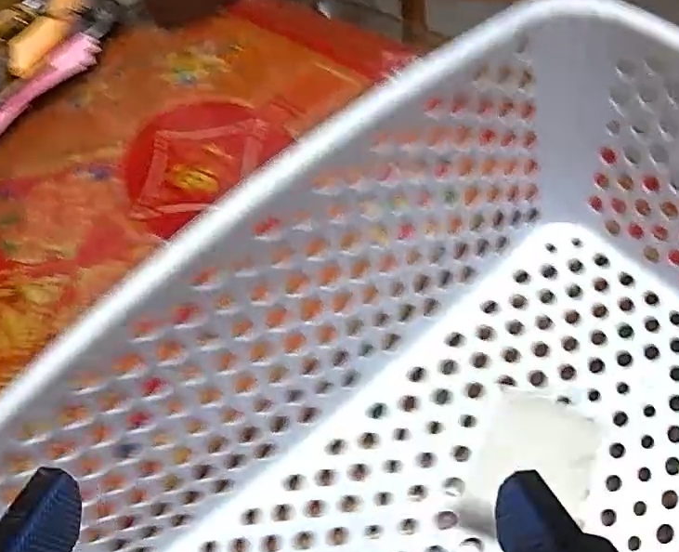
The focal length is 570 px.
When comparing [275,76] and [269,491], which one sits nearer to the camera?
[269,491]

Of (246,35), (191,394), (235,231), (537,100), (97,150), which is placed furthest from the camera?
(246,35)

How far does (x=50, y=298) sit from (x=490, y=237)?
26.5 centimetres

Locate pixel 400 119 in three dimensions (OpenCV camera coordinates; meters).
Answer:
(0.020, -0.050, 0.177)

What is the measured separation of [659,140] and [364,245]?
0.414 ft

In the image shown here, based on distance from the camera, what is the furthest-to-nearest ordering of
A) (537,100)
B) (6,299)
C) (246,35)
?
(246,35) > (6,299) > (537,100)

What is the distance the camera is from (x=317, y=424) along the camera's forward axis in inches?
9.20

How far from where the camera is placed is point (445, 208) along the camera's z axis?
8.62 inches

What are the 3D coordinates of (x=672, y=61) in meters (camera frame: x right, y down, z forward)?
(0.121, -0.078, 0.170)

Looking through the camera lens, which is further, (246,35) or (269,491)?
(246,35)

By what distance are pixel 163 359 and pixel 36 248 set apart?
0.253 metres

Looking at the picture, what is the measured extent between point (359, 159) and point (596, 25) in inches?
4.27

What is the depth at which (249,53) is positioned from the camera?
0.437 meters

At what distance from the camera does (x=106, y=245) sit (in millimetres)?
344

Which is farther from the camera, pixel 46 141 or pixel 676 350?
pixel 46 141

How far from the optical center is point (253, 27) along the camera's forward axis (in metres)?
0.463

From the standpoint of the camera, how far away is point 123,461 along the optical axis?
0.577 feet

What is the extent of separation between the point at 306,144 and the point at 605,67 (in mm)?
124

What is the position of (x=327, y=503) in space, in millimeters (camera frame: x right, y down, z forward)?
(-4, 91, 216)

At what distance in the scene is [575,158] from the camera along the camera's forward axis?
236 mm

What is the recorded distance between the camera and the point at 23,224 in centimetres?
38.0

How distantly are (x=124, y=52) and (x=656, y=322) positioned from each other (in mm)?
495

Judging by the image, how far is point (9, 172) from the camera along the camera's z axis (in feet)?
1.398
